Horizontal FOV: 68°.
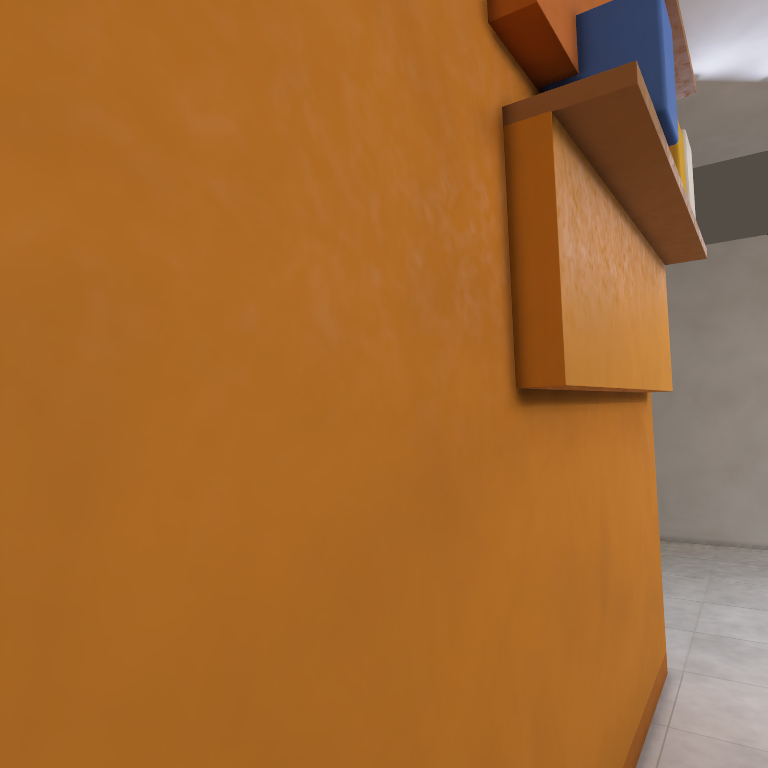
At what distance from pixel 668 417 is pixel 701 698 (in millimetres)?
2644

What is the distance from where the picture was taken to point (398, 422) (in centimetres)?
68.6

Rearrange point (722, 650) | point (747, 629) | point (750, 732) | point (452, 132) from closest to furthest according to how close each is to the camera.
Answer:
point (452, 132)
point (750, 732)
point (722, 650)
point (747, 629)

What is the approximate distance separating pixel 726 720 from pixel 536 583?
4.606ft

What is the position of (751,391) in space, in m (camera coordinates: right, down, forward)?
(2.600, 0.053, 4.010)

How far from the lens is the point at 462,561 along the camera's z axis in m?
0.806

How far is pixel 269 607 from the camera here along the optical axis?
49.4 cm

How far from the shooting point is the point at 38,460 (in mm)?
344

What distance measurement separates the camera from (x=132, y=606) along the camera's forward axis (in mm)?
389

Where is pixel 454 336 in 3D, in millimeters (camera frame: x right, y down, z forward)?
(103, -69, 826)

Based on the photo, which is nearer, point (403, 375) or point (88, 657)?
point (88, 657)

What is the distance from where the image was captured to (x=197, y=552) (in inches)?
17.13

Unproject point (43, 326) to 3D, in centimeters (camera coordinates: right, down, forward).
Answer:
(-21.1, -3.6, 35.1)

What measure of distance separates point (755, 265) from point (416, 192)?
419.8cm

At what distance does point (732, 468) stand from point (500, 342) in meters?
3.914

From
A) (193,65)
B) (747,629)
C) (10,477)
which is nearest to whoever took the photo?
(10,477)

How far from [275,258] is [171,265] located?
0.378 ft

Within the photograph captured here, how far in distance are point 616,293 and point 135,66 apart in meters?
1.208

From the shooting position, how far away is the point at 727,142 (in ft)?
10.601

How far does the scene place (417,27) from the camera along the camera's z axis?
0.785m

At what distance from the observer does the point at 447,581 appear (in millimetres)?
765

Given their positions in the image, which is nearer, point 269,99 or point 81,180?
point 81,180

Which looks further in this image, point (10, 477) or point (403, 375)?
point (403, 375)
